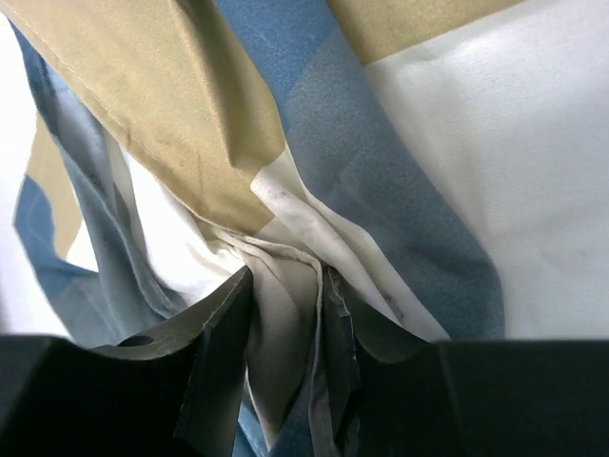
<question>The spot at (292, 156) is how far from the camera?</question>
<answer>Somewhere near 5.0 in.</answer>
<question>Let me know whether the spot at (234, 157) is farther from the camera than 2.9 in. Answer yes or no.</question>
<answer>yes</answer>
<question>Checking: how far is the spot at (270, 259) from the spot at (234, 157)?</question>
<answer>Roughly 1.5 in.</answer>
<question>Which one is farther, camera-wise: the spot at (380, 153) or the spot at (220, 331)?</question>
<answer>The spot at (380, 153) is more distant.</answer>
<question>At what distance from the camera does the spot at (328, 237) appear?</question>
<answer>4.9 in or so.</answer>
